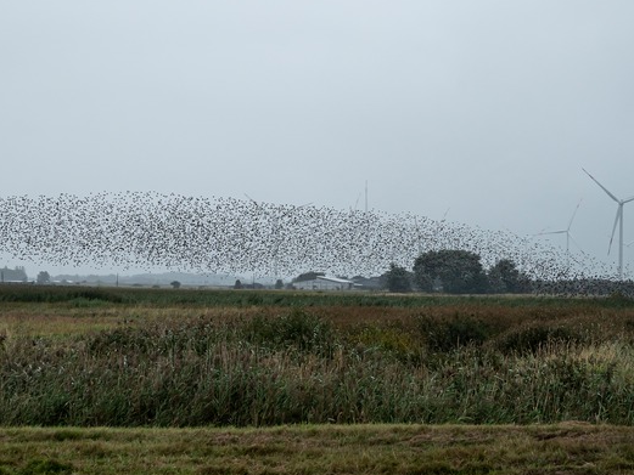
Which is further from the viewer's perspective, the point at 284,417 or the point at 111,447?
the point at 284,417

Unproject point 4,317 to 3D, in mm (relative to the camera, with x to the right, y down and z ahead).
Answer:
(-15711, 4039, 42332)

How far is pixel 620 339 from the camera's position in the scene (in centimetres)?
2607

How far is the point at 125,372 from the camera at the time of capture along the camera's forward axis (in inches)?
625

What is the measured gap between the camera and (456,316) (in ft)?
110

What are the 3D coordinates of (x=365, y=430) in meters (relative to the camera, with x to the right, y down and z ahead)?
(0.68, 2.72, 11.99)

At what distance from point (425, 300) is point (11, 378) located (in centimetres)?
5818

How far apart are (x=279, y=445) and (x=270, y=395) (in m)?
4.14

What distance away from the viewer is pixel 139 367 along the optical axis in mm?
16235

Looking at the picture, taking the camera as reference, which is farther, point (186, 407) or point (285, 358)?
point (285, 358)

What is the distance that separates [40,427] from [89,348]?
8.00 meters

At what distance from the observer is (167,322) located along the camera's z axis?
27.2 metres

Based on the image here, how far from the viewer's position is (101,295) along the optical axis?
71155 millimetres

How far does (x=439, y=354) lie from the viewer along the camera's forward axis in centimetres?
2365

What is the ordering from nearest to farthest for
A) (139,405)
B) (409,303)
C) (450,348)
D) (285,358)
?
(139,405) → (285,358) → (450,348) → (409,303)

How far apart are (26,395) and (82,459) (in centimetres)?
462

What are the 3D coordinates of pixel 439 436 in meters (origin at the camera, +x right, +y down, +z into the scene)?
(1.63, 2.66, 11.41)

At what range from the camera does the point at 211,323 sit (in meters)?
25.6

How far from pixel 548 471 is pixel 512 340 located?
60.9 ft

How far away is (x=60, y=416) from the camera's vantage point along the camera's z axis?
14265mm

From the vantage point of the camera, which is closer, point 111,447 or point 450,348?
point 111,447

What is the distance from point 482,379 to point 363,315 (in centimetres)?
1814

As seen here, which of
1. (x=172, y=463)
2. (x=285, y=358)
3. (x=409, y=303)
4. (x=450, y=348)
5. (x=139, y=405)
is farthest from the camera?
(x=409, y=303)
